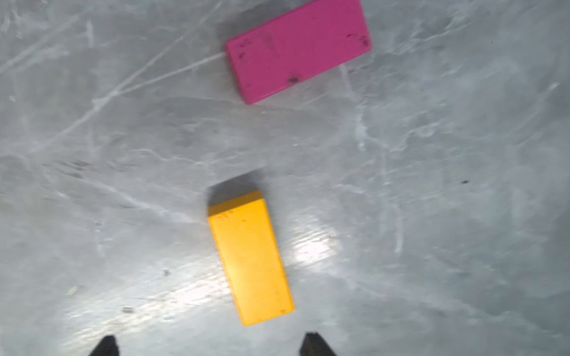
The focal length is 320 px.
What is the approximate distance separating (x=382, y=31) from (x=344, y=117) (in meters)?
0.04

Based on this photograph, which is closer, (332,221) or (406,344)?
(332,221)

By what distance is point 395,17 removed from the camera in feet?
0.56

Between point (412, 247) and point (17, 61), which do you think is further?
point (412, 247)

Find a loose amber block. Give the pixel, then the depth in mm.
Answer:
(250, 260), 164 mm

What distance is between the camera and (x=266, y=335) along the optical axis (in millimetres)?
191

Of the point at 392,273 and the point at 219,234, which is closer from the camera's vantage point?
the point at 219,234

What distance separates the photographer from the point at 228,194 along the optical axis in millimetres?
169

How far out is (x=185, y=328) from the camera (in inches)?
7.06

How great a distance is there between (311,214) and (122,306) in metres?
0.12

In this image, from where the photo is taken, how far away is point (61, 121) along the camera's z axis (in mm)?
141

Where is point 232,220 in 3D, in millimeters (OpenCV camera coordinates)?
(-27, 19, 158)

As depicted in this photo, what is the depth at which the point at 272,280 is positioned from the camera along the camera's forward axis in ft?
0.56

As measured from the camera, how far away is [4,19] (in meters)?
0.13

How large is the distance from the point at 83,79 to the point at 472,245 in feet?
0.73

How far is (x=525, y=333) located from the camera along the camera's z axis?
0.23 meters

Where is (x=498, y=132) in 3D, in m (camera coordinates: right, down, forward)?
(0.106, -0.022, 0.195)

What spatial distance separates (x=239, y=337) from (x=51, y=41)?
0.581ft

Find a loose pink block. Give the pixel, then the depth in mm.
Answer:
[300, 42], 148 mm
